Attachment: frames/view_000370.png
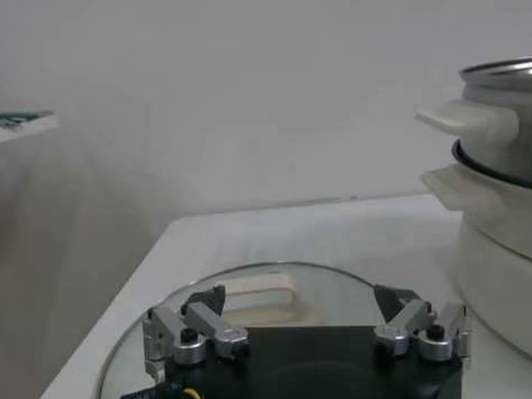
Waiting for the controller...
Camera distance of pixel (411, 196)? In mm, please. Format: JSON {"value_mm": 635}
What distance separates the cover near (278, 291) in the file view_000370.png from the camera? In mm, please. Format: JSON {"value_mm": 314}
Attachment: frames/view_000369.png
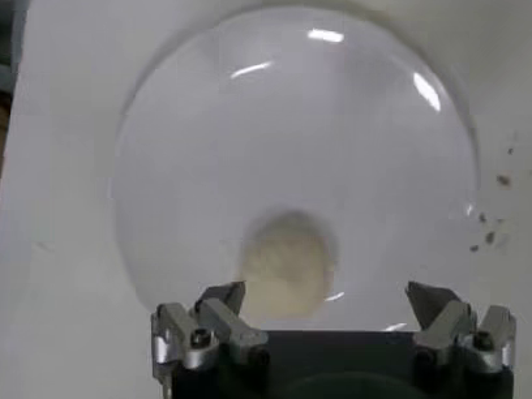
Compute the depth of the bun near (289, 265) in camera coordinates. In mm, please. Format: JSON {"value_mm": 388}
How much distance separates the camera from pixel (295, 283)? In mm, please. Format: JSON {"value_mm": 389}
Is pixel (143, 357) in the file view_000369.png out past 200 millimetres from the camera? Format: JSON {"value": true}
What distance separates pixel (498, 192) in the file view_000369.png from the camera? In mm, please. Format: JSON {"value_mm": 389}
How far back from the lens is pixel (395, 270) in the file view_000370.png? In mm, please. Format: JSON {"value_mm": 437}
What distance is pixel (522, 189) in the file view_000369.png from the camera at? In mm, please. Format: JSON {"value_mm": 389}
